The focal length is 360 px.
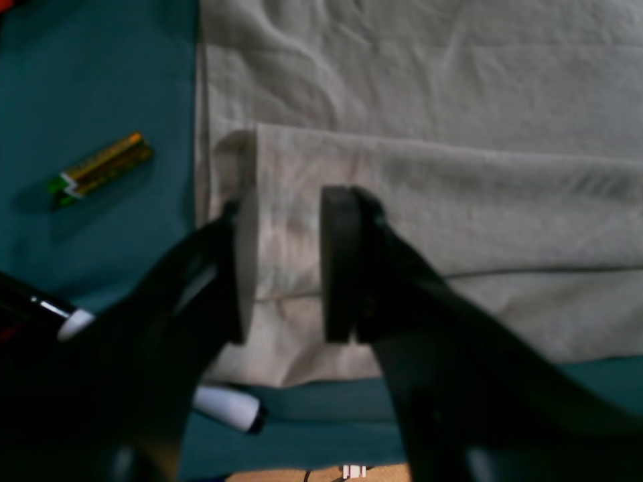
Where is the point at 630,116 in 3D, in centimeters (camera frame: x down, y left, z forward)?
(-7.7, -18.9, 23.2)

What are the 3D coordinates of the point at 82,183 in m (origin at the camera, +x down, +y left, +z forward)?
(-0.027, 0.114, 0.167)

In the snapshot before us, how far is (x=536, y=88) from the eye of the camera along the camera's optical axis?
0.724 ft

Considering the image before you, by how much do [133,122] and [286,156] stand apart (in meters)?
0.079

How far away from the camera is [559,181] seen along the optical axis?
22.2cm

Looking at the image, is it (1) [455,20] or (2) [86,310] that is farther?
(1) [455,20]

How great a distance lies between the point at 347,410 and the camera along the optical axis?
199 mm

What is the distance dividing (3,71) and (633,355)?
384mm

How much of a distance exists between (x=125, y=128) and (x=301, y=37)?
104 mm

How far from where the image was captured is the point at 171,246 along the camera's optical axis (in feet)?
0.597

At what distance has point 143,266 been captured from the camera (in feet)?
0.587

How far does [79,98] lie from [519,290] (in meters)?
0.259

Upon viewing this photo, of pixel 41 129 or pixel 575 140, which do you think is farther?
pixel 575 140

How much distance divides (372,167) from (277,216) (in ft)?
0.195

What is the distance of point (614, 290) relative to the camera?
0.227m

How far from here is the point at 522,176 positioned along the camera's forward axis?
0.218 m

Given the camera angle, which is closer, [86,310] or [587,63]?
[86,310]

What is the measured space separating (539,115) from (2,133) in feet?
0.947

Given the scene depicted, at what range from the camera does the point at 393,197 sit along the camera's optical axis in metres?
0.204

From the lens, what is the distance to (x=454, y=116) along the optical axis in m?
0.211

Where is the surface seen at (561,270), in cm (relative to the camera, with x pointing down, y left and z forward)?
(1.7, -14.1, 22.2)
